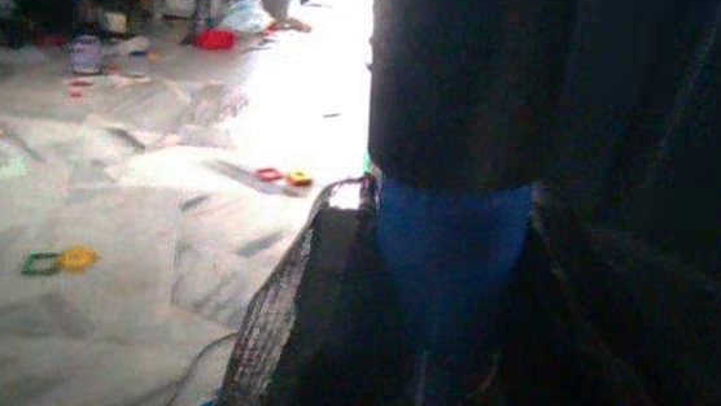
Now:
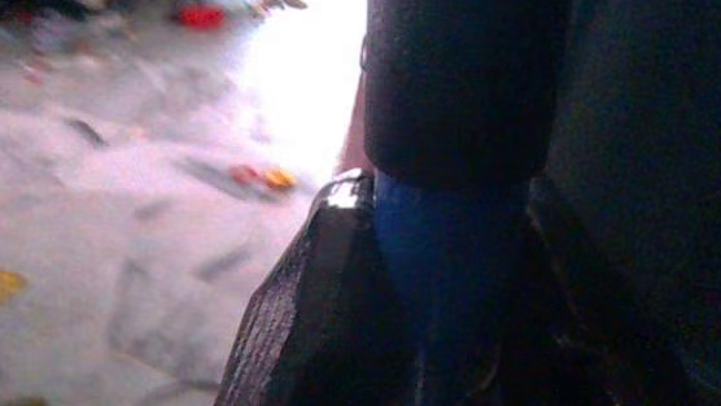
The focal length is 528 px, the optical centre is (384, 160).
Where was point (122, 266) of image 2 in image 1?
[175, 245]
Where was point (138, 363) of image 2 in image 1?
[197, 318]
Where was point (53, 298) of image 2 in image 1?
[121, 269]
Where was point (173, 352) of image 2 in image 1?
[225, 310]
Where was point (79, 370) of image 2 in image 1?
[150, 323]
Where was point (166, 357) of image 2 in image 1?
[220, 314]
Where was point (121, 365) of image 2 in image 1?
[184, 319]
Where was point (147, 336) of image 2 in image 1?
[202, 298]
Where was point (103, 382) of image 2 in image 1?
[171, 331]
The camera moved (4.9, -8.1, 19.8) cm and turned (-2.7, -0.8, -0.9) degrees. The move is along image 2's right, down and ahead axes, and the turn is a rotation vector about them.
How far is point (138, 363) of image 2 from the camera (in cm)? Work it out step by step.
In image 1: (197, 318)
Lens distortion: small
With the camera's turn undone = (197, 318) rotated by (2.7, 0.8, 0.9) degrees = (205, 288)
Shift in y = 288 - 363 = -75 px
Pixels from centre = 288 - 160 = 128 px
Depth = (focal length · move down - pixels from centre · move ahead) / shift = (528 · (-8.1) - 128 · 19.8) / (-75) = (-4276.8 - 2534.4) / (-75) = -6811.2 / (-75) = 90.8 cm
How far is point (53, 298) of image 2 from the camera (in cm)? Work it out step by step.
In image 1: (121, 269)
Lens distortion: small
With the camera's turn undone = (121, 269) rotated by (2.7, 0.8, 0.9) degrees = (131, 239)
Shift in x = 131 - 53 = 78 px
Pixels from centre = 131 - 384 = -253 px
Depth = (focal length · move right - pixels from centre · move ahead) / shift = (528 · 4.9 - (-253) · 19.8) / 78 = (2587.2 - (-5009.4)) / 78 = 7596.6 / 78 = 97.4 cm
